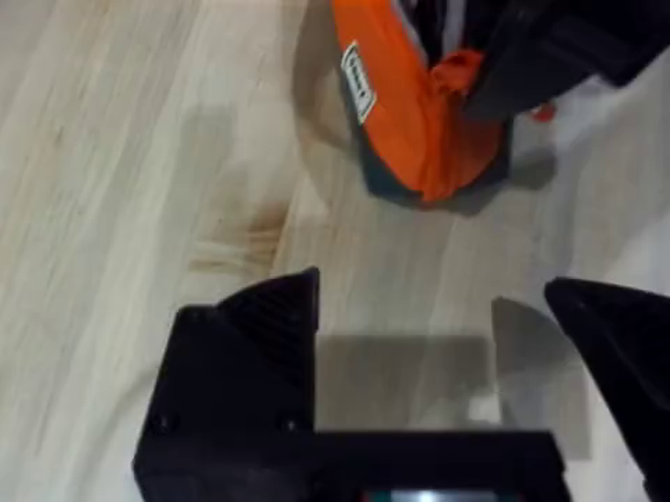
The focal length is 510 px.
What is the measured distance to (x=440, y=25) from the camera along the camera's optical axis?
0.214 m

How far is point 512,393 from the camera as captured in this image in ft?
0.876

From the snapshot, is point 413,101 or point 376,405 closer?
point 413,101

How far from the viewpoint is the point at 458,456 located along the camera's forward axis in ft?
0.345

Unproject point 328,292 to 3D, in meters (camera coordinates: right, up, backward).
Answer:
(-0.004, -0.023, -0.280)

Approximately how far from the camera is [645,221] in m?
0.290

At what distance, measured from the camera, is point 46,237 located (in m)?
0.289

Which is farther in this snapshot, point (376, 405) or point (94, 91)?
point (94, 91)

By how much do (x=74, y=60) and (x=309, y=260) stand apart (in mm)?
198

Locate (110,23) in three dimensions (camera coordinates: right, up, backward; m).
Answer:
(-0.144, 0.146, -0.324)

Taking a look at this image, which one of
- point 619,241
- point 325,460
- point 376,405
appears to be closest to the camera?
point 325,460

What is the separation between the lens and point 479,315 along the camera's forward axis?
277 mm

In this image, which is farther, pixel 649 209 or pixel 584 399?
pixel 649 209

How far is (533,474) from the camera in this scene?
0.333 feet

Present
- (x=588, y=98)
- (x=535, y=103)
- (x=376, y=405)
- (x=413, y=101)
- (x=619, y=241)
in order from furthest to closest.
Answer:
1. (x=588, y=98)
2. (x=619, y=241)
3. (x=376, y=405)
4. (x=413, y=101)
5. (x=535, y=103)

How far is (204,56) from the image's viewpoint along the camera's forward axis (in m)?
0.318

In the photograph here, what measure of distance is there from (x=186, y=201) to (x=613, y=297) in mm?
220

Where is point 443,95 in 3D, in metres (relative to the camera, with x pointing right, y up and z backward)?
(0.044, 0.064, -0.212)

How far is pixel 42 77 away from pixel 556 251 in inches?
12.85

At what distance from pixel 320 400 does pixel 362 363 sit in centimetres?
3.0

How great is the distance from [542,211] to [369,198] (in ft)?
0.321

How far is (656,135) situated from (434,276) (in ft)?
0.514

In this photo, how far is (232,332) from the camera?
15.4 centimetres
